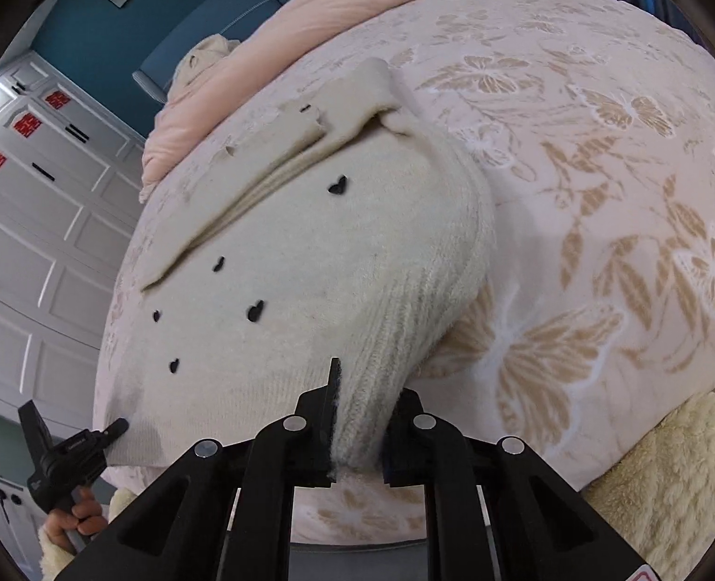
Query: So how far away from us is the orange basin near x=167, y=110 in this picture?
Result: I can't answer that: there isn't an orange basin in the photo.
